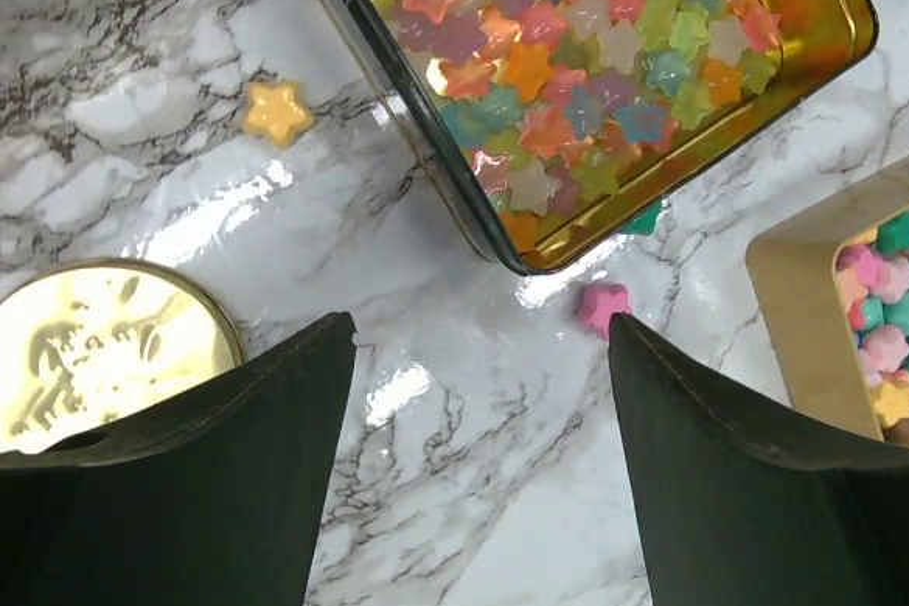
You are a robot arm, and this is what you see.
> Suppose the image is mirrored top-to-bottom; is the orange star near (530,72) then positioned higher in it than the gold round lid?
no
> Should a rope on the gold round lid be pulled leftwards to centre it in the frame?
no
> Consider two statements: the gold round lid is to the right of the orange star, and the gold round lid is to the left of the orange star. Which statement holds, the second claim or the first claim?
the second claim
